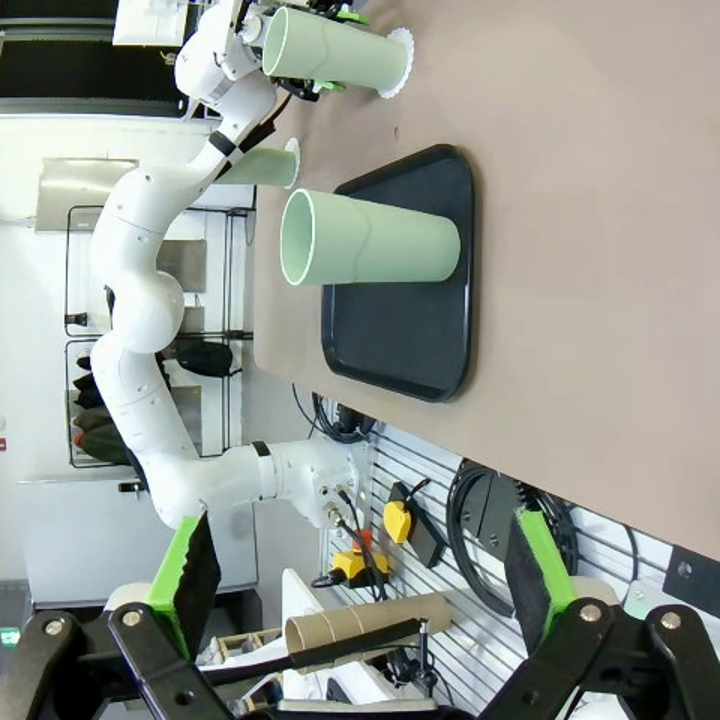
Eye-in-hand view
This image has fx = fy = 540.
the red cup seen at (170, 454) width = no red cup in view
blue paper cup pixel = not in the image
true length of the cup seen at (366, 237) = 17.4 centimeters
